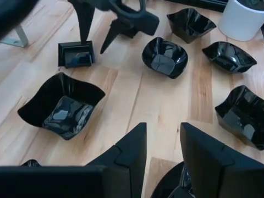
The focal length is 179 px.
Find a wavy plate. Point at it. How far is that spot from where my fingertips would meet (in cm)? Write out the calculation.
Where the fingertips would meet: pixel (165, 132), depth: about 11.0 cm
Wavy plate: pixel (63, 106), depth: about 27.7 cm
Forward = object depth - fingertip depth = 27.7 - 11.0 = 16.7 cm
Right of the fingertips: about -14.3 cm
Down from the fingertips: about -1.1 cm
Straight-line distance = sqrt(forward^2 + right^2 + down^2) = sqrt(16.7^2 + (-14.3)^2 + (-1.1)^2) = 22.0 cm
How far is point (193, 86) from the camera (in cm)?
33.3
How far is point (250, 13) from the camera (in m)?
0.382
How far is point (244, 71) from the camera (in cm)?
34.9
